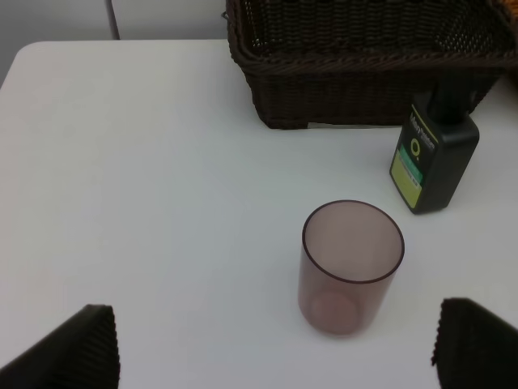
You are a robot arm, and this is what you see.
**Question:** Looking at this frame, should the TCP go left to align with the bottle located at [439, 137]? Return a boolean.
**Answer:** false

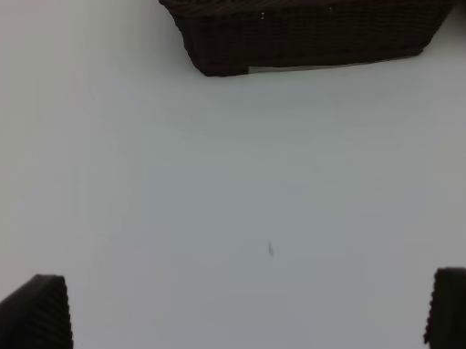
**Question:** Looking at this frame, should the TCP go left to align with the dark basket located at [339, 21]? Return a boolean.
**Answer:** false

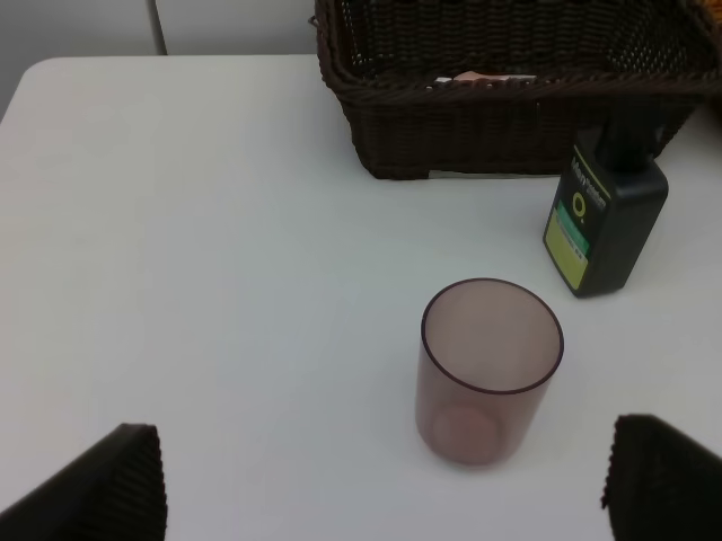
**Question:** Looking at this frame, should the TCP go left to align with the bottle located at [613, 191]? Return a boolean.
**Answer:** false

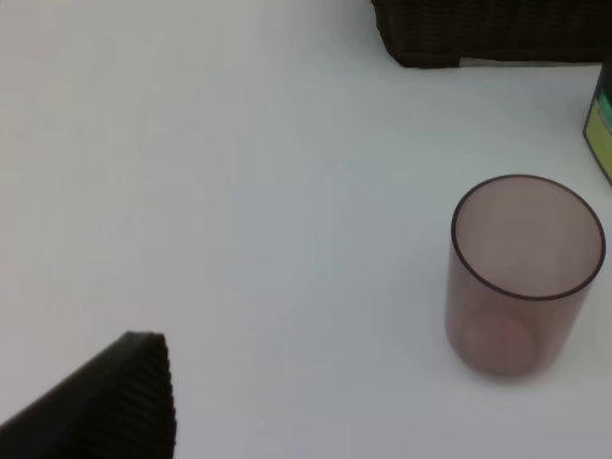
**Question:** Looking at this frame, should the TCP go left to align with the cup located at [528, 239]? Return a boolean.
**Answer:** false

